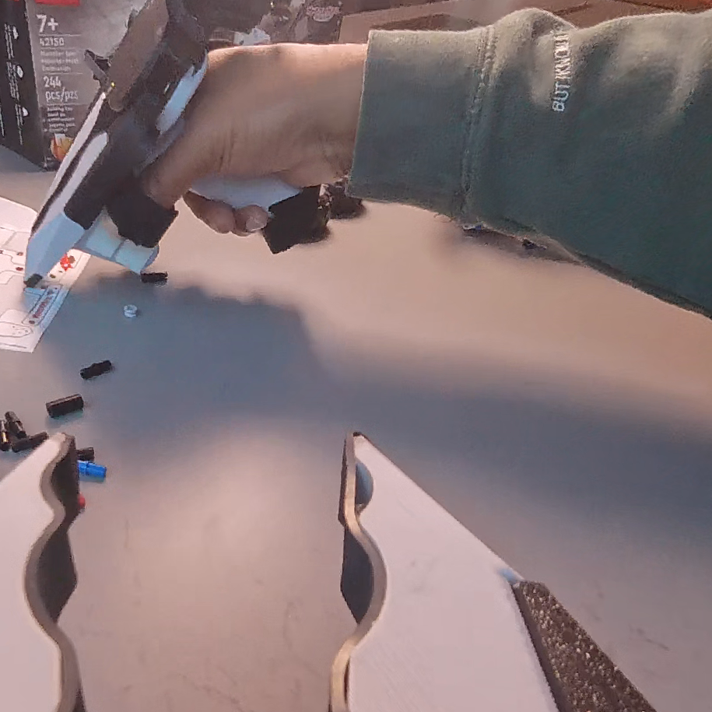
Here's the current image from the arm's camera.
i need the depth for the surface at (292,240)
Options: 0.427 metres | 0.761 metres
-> 0.427 metres
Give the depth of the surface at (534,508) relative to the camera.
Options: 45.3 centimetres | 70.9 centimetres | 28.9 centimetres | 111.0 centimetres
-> 28.9 centimetres
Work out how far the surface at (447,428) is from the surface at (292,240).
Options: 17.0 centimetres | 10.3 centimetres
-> 17.0 centimetres
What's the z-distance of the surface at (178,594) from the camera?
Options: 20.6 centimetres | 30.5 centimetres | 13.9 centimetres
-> 20.6 centimetres
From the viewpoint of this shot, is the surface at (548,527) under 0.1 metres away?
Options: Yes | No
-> No
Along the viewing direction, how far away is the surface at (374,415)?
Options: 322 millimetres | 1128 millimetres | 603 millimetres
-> 322 millimetres
